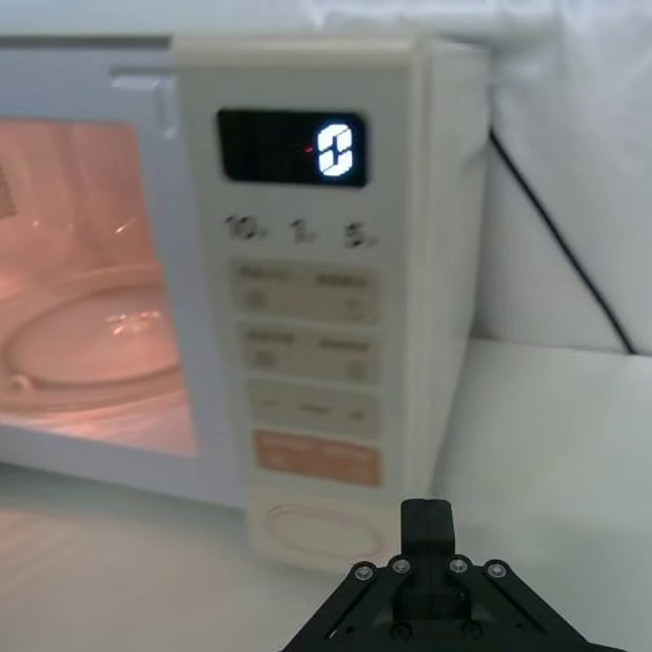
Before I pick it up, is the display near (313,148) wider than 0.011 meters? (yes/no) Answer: yes
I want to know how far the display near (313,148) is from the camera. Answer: Seen from the camera, the display near (313,148) lies at a depth of 175 millimeters.
